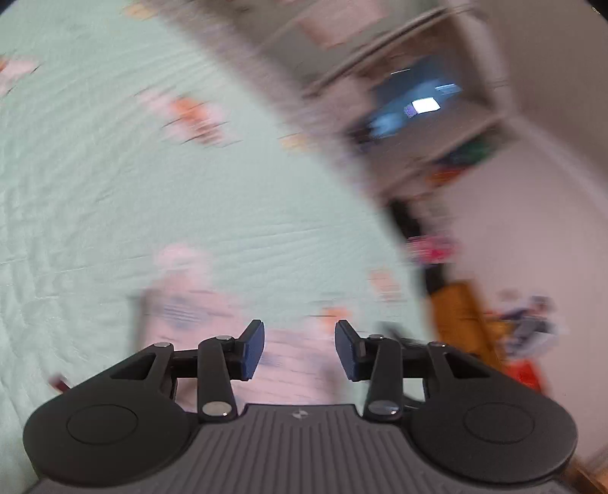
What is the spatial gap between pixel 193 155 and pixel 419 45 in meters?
2.76

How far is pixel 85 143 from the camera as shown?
192mm

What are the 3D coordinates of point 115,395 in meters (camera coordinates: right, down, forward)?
(-0.048, 0.036, 0.056)

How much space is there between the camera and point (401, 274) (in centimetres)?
83.1

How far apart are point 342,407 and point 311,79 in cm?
245.7

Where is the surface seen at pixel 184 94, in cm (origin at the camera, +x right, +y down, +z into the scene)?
(-18.8, -27.0, 38.2)

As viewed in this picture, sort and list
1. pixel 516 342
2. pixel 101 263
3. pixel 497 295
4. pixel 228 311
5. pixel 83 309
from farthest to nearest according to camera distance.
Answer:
1. pixel 497 295
2. pixel 516 342
3. pixel 228 311
4. pixel 101 263
5. pixel 83 309

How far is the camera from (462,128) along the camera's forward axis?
2.31 m

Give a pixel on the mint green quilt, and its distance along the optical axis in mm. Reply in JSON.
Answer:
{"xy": [114, 170], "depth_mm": 210}

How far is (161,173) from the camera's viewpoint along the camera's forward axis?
26.1cm

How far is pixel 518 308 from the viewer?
148.0 centimetres

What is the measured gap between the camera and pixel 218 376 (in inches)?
3.05

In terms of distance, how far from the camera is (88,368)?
124 millimetres

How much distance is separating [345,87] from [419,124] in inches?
52.16

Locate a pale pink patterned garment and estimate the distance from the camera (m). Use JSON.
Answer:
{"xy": [198, 304], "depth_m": 0.220}

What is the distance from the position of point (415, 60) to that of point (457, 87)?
32.48 inches

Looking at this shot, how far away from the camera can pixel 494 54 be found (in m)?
1.59

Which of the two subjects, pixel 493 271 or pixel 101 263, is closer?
pixel 101 263

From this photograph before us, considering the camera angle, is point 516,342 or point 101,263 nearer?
point 101,263
